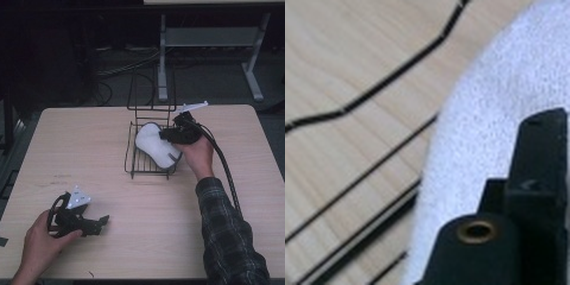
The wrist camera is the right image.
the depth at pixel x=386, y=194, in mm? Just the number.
226
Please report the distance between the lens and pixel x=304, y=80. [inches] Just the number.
11.1
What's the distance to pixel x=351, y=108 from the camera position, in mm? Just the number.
254
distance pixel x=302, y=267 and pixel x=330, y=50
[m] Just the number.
0.120
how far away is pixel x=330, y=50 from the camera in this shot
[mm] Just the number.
290
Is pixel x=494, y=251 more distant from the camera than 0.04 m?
yes
